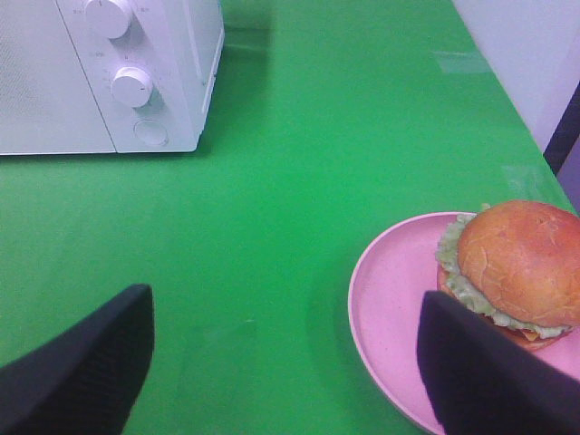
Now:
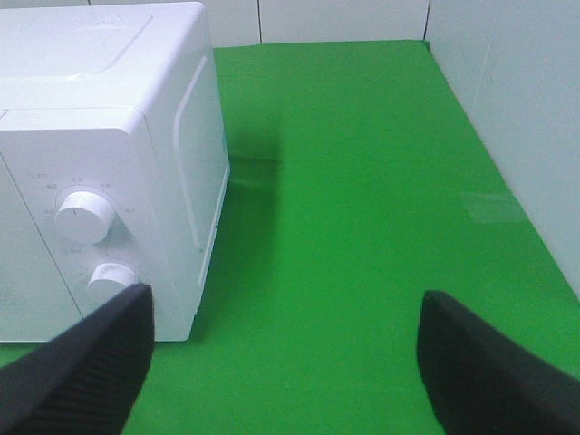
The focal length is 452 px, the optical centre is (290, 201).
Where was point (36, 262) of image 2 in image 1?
[66, 66]
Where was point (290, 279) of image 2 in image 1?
[280, 115]
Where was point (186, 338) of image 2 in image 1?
[194, 149]
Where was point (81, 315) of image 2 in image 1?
[105, 126]
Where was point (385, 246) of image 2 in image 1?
[364, 91]
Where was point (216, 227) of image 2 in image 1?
[214, 75]
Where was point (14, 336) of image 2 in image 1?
[46, 148]
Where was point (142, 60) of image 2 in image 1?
out of view
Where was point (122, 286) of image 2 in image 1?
[140, 84]
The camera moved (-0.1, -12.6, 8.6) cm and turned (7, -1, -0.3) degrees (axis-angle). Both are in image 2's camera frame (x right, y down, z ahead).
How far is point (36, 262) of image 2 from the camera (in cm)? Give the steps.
In image 1: (66, 66)
Lens distortion: small
Corrected for the turn = (66, 66) rotated by (-7, 1, 0.3) degrees = (82, 124)
Disparity in y = 124 - 262 = -138 px
Pixels from centre = 124 - 201 = -77 px
Depth = (focal length * move down - pixels from centre * move ahead) / disparity = (452 * (-12.6) - (-77) * 8.6) / (-138) = (-5695.2 - (-662.2)) / (-138) = -5033 / (-138) = 36.5 cm
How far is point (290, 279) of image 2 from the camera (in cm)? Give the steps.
In image 1: (280, 115)
Lens distortion: small
Corrected for the turn = (280, 115) rotated by (-7, 1, 0.3) degrees = (288, 171)
Disparity in y = 171 - 279 = -108 px
Pixels from centre = 171 - 201 = -30 px
Depth = (focal length * move down - pixels from centre * move ahead) / disparity = (452 * (-12.6) - (-30) * 8.6) / (-108) = (-5695.2 - (-258)) / (-108) = -5437.2 / (-108) = 50.3 cm
